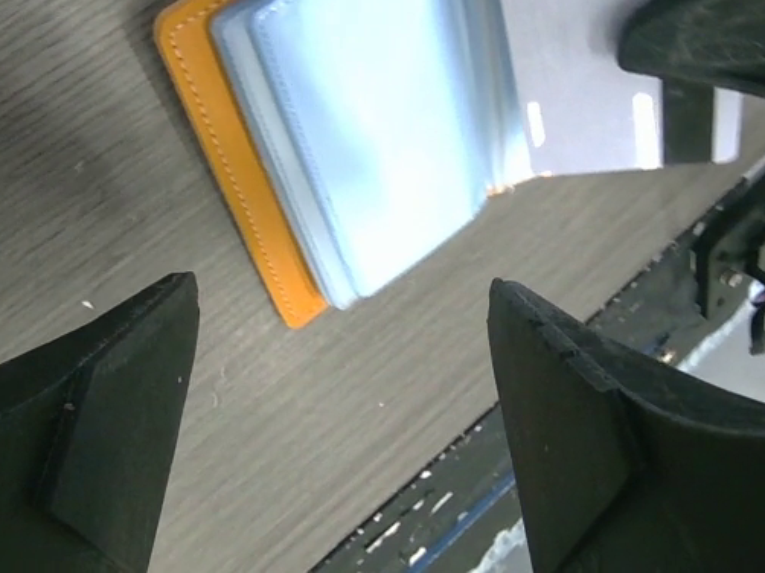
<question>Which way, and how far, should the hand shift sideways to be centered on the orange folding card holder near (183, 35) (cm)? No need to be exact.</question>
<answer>left: 3</answer>
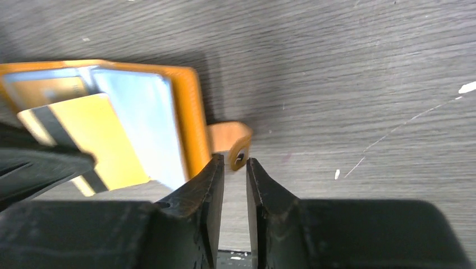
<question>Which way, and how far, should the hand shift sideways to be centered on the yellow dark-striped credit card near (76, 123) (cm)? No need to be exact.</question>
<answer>left: 10</answer>
